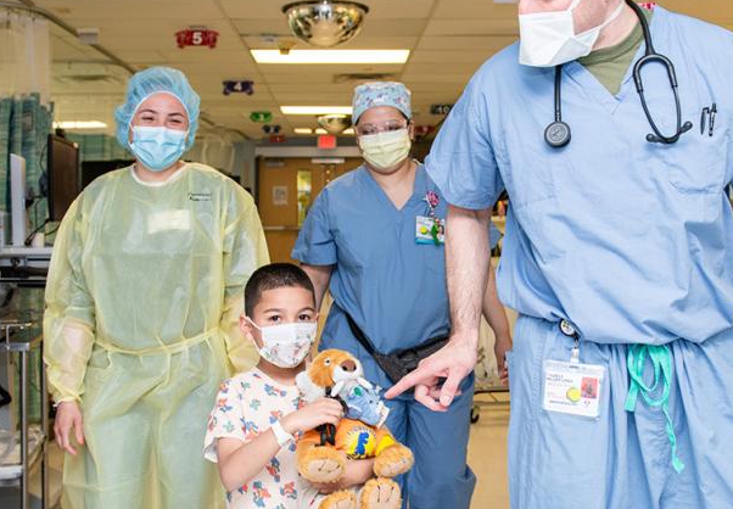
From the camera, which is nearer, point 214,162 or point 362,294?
point 362,294

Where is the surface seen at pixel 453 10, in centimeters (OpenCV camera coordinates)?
(56, -158, 611)

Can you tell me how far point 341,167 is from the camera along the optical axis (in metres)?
15.0

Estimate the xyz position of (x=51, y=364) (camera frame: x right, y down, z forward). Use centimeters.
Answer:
(-78, 27, 237)

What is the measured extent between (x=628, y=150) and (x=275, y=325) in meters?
0.84

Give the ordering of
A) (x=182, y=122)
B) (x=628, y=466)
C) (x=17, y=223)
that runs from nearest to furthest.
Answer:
(x=628, y=466) < (x=182, y=122) < (x=17, y=223)

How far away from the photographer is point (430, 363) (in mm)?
1727

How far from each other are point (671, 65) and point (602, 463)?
650mm

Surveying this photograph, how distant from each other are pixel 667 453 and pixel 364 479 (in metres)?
0.57

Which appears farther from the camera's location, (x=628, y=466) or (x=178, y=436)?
(x=178, y=436)

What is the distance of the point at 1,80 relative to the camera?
5.30 m

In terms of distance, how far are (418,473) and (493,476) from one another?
1.72 meters

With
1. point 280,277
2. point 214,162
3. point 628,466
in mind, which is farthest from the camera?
point 214,162

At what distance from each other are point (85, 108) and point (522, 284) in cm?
890

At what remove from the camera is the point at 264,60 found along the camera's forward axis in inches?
310

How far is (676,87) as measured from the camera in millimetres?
1516

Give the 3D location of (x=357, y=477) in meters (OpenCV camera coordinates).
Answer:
(-0.02, 0.42, 1.77)

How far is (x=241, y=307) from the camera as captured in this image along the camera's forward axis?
2.46m

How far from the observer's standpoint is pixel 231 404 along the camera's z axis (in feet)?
6.50

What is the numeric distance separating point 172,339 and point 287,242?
12475 mm

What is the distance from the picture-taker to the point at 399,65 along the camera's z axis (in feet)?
27.2

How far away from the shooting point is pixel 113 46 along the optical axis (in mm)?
7283

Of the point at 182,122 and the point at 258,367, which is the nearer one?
the point at 258,367
